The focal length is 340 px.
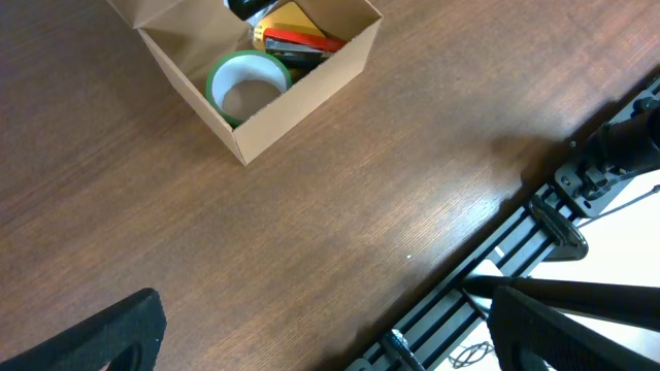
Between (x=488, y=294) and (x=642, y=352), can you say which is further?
(x=642, y=352)

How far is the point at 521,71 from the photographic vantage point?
0.46 metres

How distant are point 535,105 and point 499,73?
64 millimetres

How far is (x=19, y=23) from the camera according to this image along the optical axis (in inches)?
15.27

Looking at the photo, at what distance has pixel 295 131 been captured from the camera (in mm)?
398

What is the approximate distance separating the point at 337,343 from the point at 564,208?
308 mm

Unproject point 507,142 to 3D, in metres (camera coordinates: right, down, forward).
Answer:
(0.228, -0.056, 0.429)

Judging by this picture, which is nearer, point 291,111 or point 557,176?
point 291,111

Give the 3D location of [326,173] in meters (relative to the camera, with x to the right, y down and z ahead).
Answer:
(-0.005, -0.015, 0.391)

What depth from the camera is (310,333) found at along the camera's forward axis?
0.35 meters

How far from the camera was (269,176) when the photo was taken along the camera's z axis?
38.2cm

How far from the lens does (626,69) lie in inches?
18.82

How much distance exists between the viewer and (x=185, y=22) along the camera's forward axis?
1.089 ft

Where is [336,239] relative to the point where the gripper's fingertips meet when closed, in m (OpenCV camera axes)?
(0.008, 0.026, 0.280)

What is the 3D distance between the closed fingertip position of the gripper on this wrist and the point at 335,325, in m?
0.28

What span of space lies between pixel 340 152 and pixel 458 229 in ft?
0.55

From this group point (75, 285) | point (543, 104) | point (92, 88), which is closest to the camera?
point (75, 285)

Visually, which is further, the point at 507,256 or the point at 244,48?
the point at 244,48

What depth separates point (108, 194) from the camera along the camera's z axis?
0.36m

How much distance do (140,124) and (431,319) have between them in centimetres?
38.6

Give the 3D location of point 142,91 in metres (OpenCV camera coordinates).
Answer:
(-0.218, -0.111, 0.387)

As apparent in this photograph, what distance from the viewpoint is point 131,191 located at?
36.0cm

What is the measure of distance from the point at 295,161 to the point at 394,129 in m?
0.13

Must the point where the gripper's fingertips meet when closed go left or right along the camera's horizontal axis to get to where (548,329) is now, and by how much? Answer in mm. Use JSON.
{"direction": "right", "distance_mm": 48}

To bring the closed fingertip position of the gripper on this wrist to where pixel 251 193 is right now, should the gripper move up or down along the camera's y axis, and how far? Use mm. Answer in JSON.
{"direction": "up", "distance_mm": 26}

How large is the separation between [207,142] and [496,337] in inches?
14.05

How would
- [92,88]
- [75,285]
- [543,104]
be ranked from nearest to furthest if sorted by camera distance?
[75,285] < [92,88] < [543,104]
